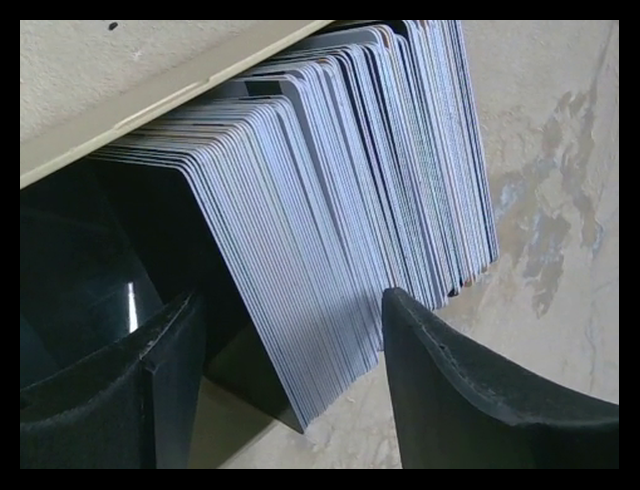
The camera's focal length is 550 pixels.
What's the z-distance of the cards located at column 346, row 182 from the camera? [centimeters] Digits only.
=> 13.7
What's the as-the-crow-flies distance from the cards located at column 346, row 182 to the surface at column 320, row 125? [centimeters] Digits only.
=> 1.7
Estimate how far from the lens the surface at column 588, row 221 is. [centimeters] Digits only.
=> 32.6
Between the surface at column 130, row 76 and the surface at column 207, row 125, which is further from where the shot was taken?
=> surface at column 130, row 76
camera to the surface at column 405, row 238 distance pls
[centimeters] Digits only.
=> 15.5
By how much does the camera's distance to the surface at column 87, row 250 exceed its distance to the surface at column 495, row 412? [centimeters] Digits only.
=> 9.3
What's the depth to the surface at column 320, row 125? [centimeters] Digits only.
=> 12.8
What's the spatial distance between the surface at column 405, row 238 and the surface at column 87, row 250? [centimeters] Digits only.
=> 9.3
